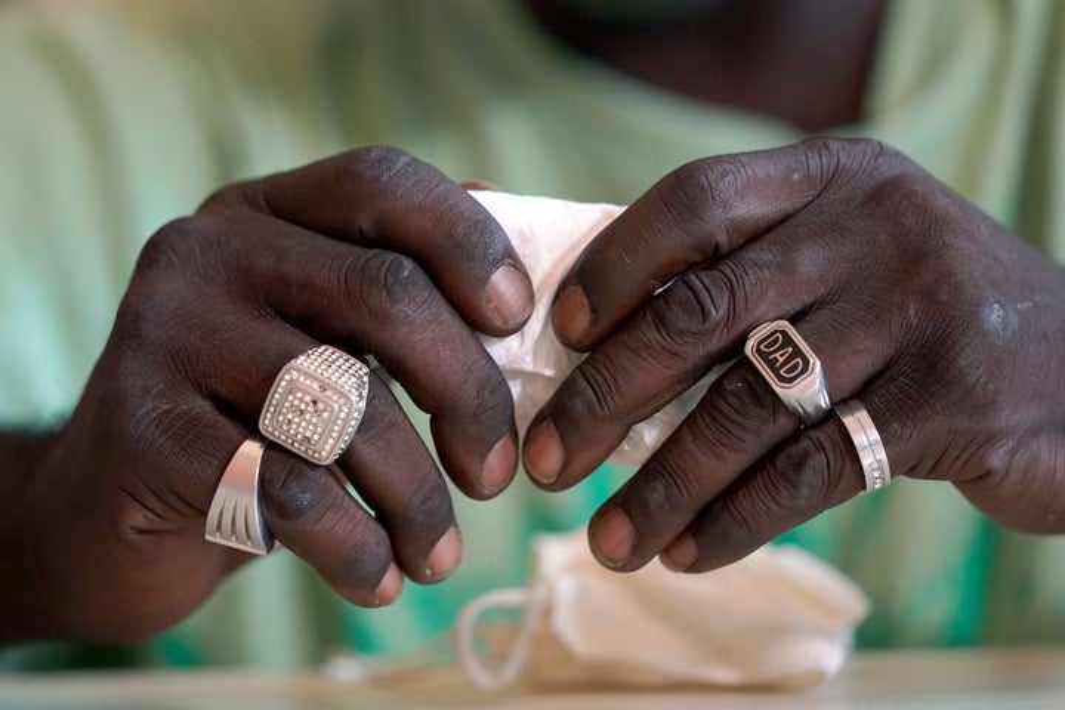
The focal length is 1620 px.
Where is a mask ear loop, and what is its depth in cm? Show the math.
Position in the image: (519, 644)
Edges: (474, 682), (537, 585)
Size in the image = sqrt((537 - 474)**2 + (682 - 585)**2) = 116 px
Actual size ~ 2.9 cm
Distance = focal length * actual size / size in the image = 1620 * 2.9 / 116 = 40.5 cm
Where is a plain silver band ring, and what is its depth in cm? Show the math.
Position in the image: (240, 503)
Edges: (237, 548), (249, 437)
Size in the image = sqrt((249 - 237)**2 + (548 - 437)**2) = 112 px
Actual size ~ 2.2 cm
Distance = focal length * actual size / size in the image = 1620 * 2.2 / 112 = 31.8 cm
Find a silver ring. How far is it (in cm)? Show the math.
Position in the image: (317, 404)
Edges: (289, 448), (346, 354)
Size in the image = sqrt((346 - 289)**2 + (448 - 354)**2) = 110 px
Actual size ~ 2.2 cm
Distance = focal length * actual size / size in the image = 1620 * 2.2 / 110 = 32.4 cm
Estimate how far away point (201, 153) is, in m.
0.550
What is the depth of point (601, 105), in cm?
53.6
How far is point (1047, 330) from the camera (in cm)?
34.4
